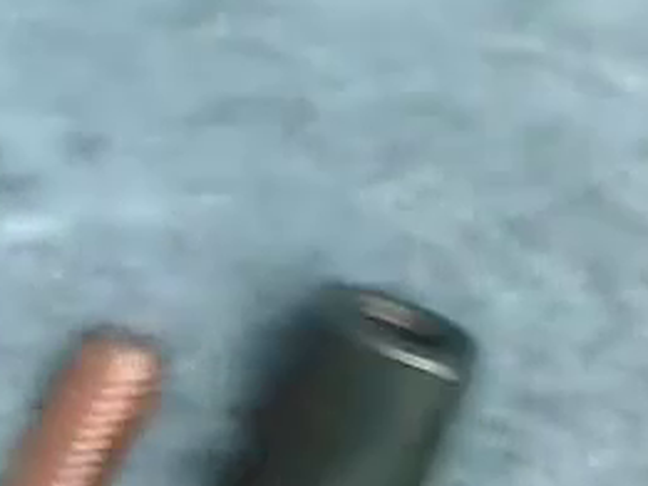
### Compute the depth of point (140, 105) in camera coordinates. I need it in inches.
About 4 inches.

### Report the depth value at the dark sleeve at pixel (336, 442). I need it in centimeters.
It's roughly 10 centimeters from the lens.

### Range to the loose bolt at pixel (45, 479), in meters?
Roughly 0.11 meters from the viewpoint.

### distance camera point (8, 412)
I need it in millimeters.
113 millimeters from the camera.

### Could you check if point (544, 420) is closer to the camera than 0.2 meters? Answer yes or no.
Yes

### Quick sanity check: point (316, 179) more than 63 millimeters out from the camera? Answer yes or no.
Yes

